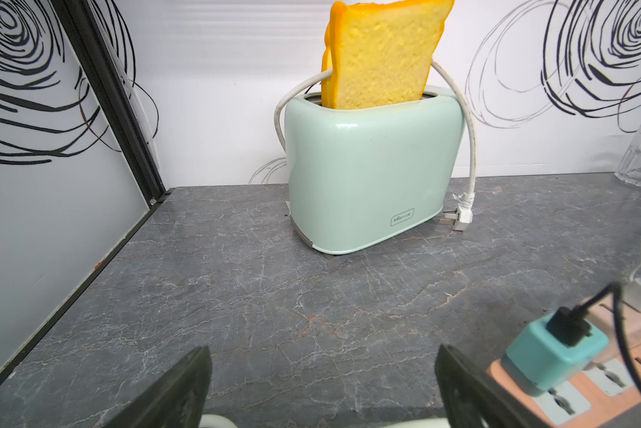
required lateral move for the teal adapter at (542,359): right
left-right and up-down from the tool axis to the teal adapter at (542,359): 13.4 centimeters to the right and 4.9 centimeters down
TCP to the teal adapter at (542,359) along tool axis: 3.3 centimeters
